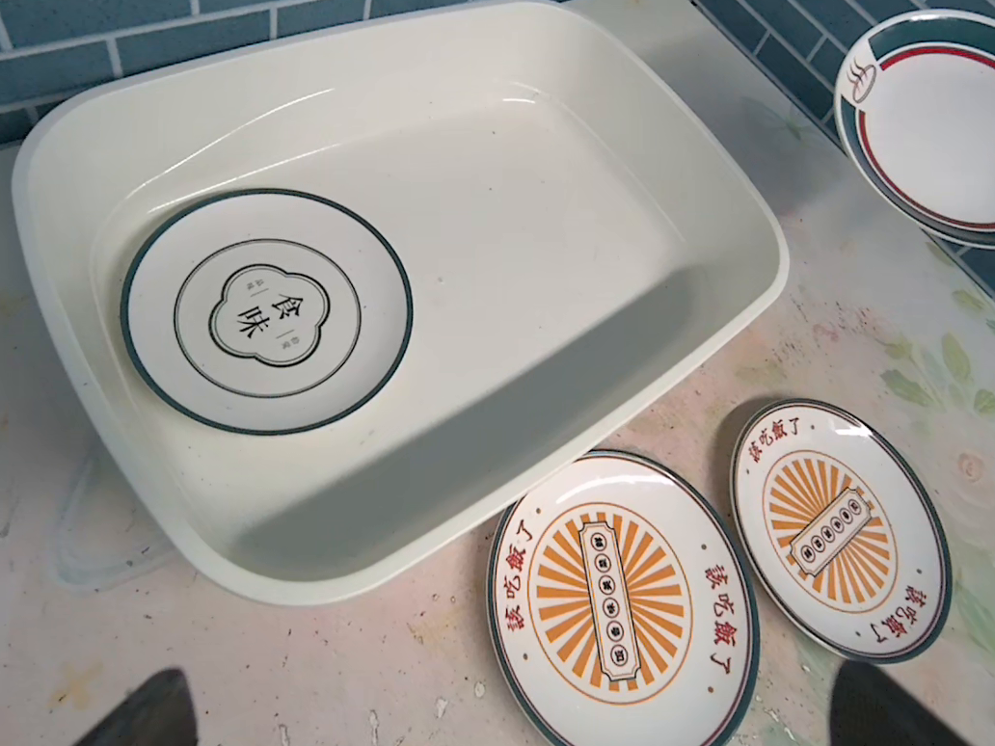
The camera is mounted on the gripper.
From the hand's current position, the white plastic bin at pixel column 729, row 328 is to the right.
The distance between the lens and the white plastic bin is 0.439 m.
